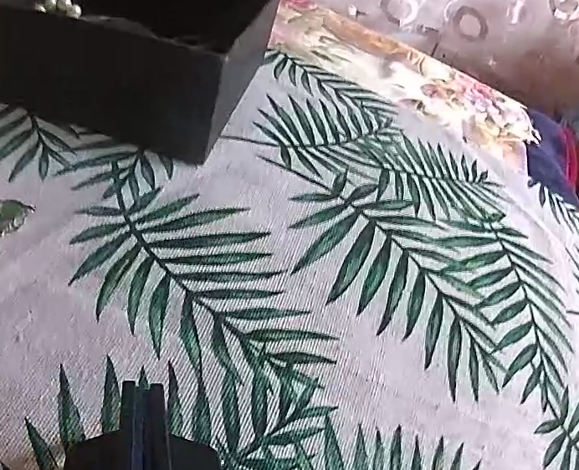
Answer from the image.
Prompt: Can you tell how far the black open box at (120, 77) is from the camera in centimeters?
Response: 20.3

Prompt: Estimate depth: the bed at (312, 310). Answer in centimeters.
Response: 19.4

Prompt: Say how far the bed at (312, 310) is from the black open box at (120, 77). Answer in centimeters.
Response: 12.4

